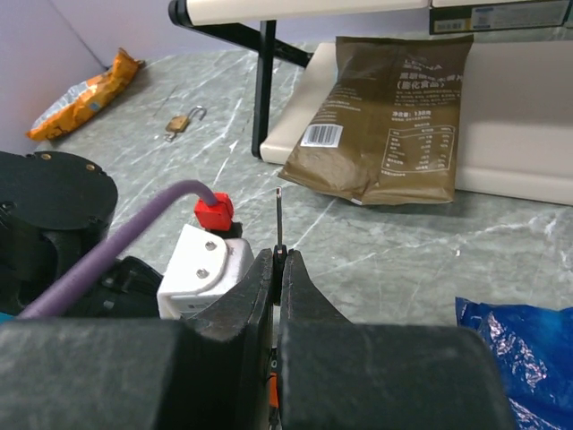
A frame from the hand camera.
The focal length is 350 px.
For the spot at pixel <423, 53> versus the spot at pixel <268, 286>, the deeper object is the spot at pixel <423, 53>.
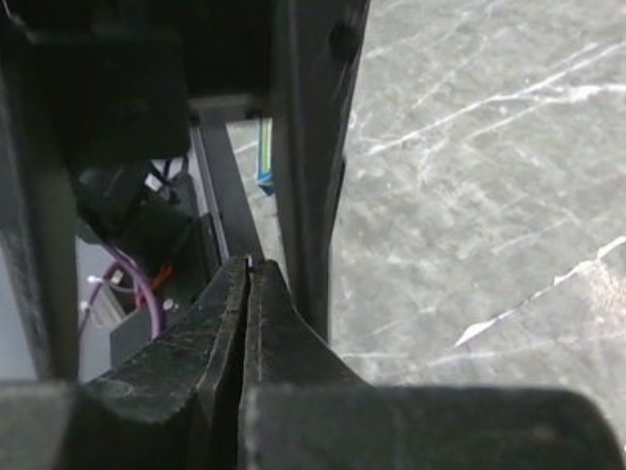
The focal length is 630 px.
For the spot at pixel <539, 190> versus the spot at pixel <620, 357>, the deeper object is the spot at pixel <539, 190>.
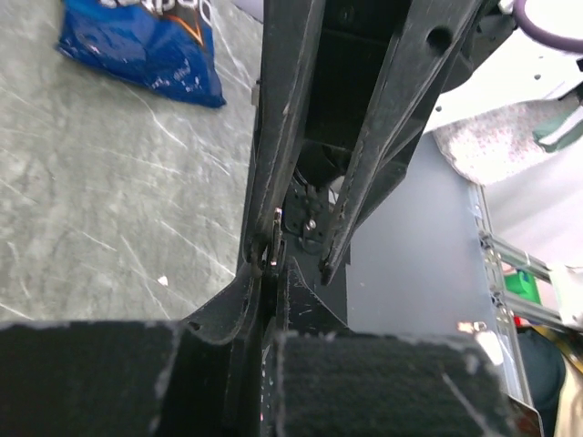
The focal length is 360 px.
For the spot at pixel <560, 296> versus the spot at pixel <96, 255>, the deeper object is the spot at pixel <560, 296>.
